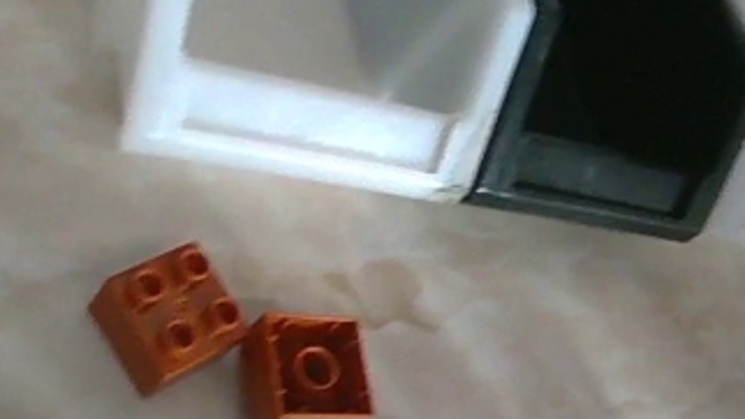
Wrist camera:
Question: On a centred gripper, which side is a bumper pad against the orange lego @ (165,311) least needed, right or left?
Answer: right

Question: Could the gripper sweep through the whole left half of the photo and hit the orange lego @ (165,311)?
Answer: yes

